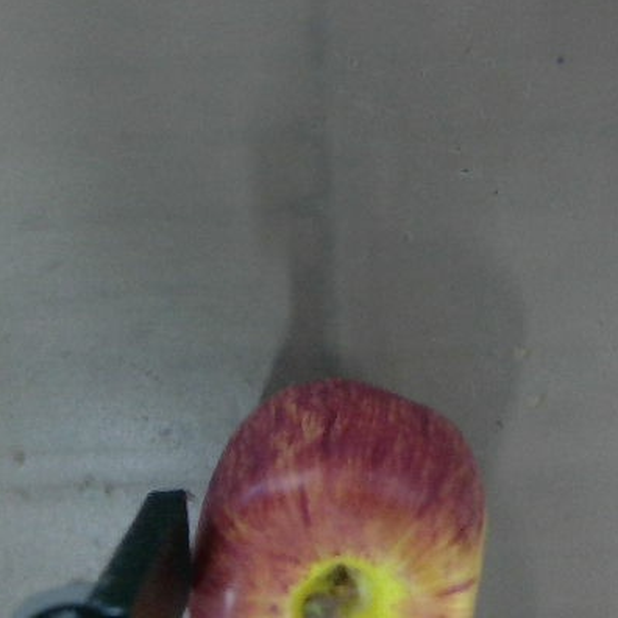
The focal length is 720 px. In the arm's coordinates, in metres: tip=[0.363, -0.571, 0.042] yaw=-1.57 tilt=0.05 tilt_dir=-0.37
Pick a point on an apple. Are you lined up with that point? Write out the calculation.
Apple: at (340, 493)
Spot straight below the gripper: (405, 506)
Gap right in the picture ≈ -0.013 m
Gap up in the picture ≈ 0.012 m
Picture right, in the arm's axes = (cos(yaw), sin(yaw)) = (cos(-1.57), sin(-1.57)) = (0.001, -1.000)
Picture up, in the arm's axes = (-sin(yaw), cos(yaw)) = (1.000, 0.001)
Move = gap right × picture right + gap up × picture up = -0.013 × (0.001, -1.000) + 0.012 × (1.000, 0.001) = (0.012, 0.013) m
Target = tip + move = (0.363, -0.571) + (0.012, 0.013) = (0.375, -0.558) m
Distance to move = √(0.012² + 0.013²) = 0.018 m
Lined up (within 0.02 m)? 0.018 < 0.02, so yes
